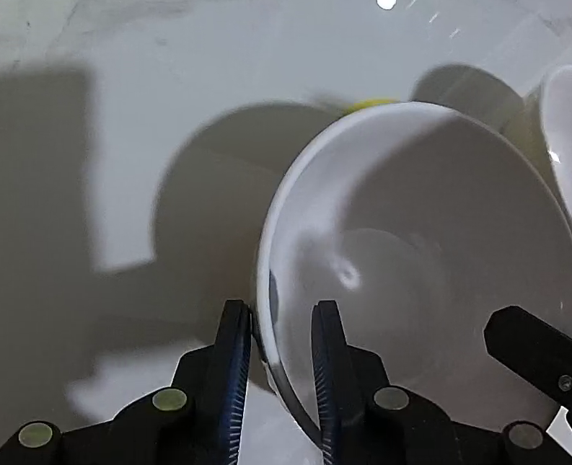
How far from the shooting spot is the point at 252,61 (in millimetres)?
191

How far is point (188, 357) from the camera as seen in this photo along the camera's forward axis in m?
0.10

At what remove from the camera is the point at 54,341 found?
0.453 ft

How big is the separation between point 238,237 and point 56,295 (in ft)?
0.23

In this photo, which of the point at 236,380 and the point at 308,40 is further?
the point at 308,40

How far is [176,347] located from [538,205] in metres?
0.14

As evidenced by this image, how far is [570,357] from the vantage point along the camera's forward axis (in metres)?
0.10

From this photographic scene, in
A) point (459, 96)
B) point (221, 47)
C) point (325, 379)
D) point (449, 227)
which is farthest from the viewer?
point (459, 96)

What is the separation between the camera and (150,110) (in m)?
0.17

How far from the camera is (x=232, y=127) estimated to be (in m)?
0.18

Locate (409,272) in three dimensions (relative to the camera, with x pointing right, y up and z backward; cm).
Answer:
(4.8, -1.6, -16.9)

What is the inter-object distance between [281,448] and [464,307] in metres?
0.09

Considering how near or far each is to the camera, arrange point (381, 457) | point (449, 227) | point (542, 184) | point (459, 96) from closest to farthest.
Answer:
point (381, 457), point (542, 184), point (449, 227), point (459, 96)

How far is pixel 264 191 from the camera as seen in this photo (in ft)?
0.58

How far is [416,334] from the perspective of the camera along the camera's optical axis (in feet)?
0.55

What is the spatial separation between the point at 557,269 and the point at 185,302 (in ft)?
0.44

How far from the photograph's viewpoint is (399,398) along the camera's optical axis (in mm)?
81

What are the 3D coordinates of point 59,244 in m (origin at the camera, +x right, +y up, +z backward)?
(-0.082, -0.006, -0.147)

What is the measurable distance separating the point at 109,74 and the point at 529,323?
0.18 metres

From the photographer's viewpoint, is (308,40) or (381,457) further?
(308,40)

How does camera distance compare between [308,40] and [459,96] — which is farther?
[459,96]

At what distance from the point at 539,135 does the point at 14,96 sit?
0.21m

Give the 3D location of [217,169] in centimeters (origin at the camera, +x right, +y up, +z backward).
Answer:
(-2.7, 2.5, -17.3)
